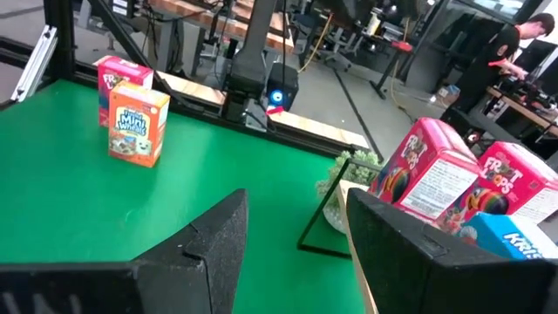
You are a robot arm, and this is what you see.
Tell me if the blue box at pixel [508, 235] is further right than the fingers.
yes

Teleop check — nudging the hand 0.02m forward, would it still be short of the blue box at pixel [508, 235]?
yes

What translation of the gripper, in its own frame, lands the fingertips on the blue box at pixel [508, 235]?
0.117m right, then 0.040m down, then 0.035m forward

